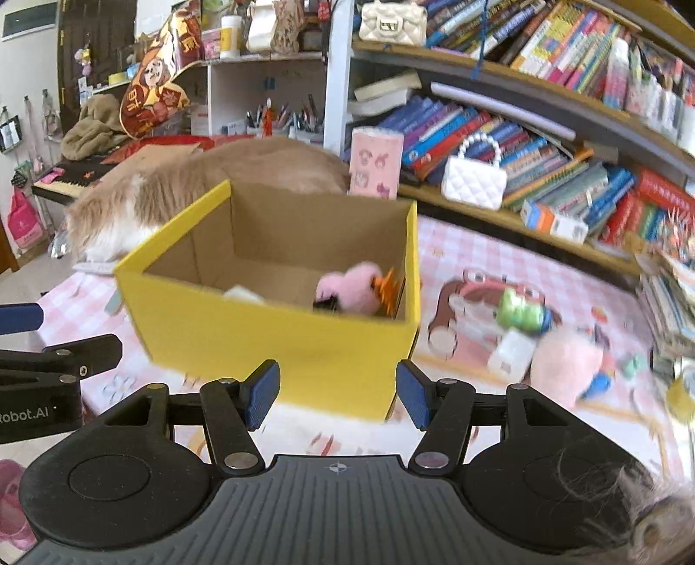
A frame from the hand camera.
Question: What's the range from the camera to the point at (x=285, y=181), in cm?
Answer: 50.1

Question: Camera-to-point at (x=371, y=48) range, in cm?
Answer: 49.1

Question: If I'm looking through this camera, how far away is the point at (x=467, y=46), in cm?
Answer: 46.0

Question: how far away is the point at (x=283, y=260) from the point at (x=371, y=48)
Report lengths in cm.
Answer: 44.3

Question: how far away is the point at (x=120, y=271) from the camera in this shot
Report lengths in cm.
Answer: 21.9

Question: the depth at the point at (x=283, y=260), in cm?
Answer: 43.8

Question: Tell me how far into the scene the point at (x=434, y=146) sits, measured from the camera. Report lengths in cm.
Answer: 61.3

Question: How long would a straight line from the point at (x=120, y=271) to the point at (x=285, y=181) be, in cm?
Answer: 33.6

